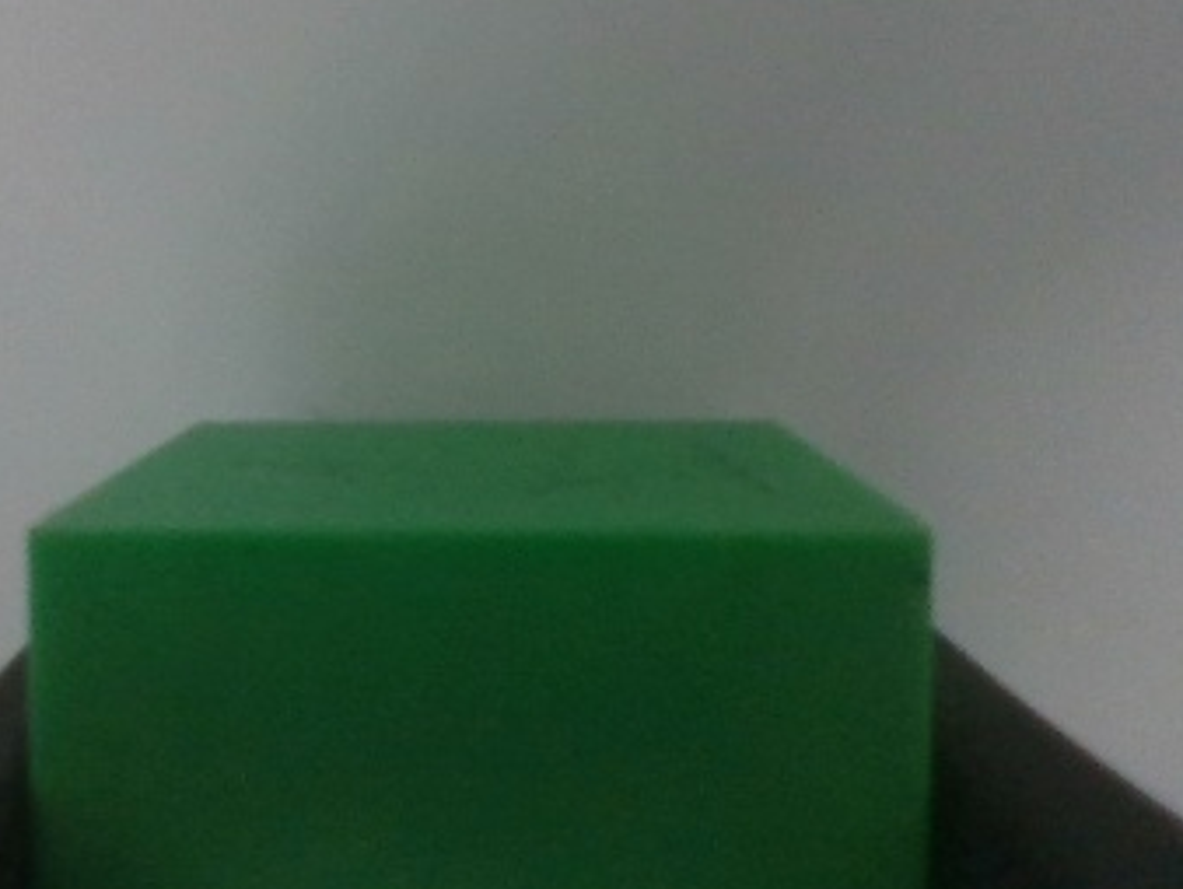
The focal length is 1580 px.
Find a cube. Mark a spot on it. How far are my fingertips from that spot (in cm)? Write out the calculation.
Where the fingertips would meet: at (483, 728), depth ≈ 11.9 cm
Cube: at (481, 673), depth ≈ 9.2 cm
Ahead = object depth − fingertip depth = 9.2 − 11.9 = -2.7 cm
Right of the fingertips ≈ -0.1 cm
Down from the fingertips ≈ -1.0 cm
Straight-line distance = √(ahead² + right² + down²) = √((-2.7)² + (-0.1)² + (-1.0)²) = 2.9 cm
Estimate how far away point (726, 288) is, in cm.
16.1
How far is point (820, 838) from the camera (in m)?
0.093
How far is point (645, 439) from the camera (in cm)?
14.5
